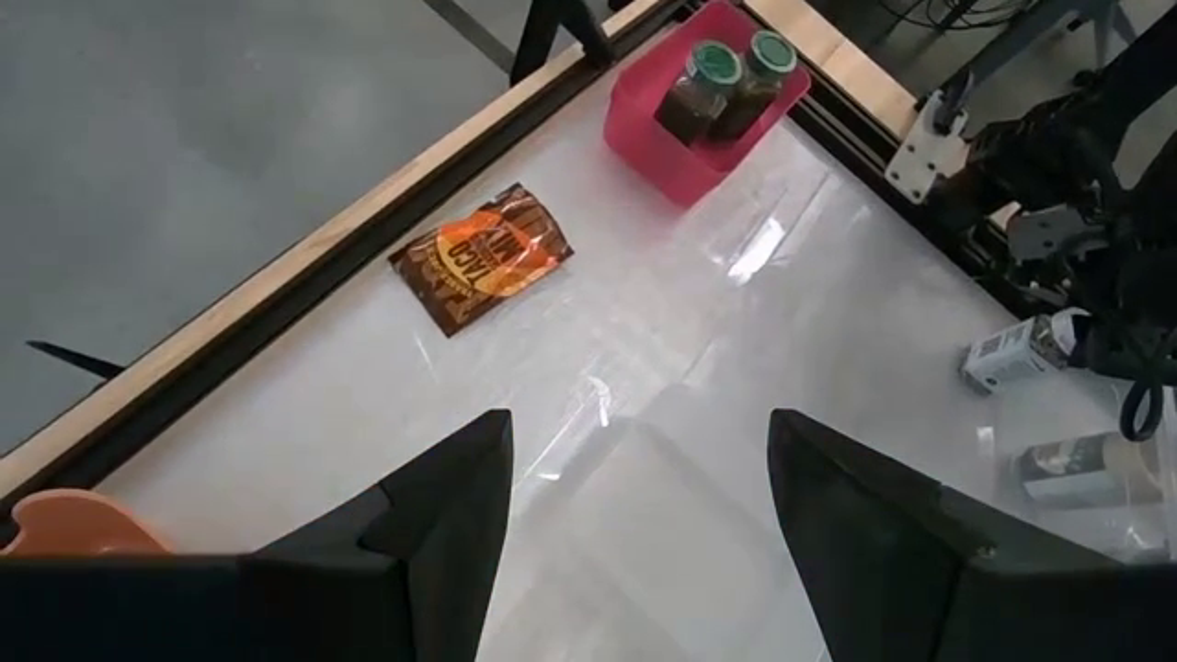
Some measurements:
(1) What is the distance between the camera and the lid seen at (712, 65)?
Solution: 474 mm
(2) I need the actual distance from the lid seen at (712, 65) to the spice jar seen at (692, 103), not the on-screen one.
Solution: 34 mm
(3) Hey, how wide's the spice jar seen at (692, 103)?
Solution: 46 mm
